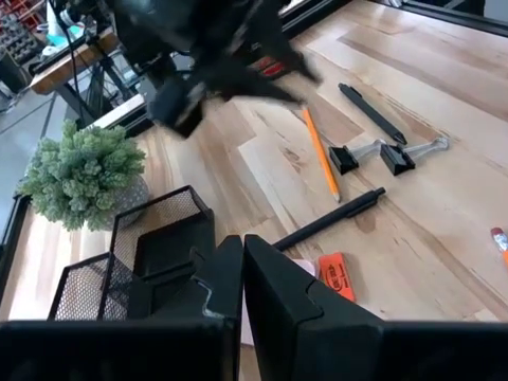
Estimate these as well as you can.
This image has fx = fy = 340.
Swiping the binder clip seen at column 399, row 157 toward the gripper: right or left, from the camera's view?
left

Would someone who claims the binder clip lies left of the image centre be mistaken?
yes

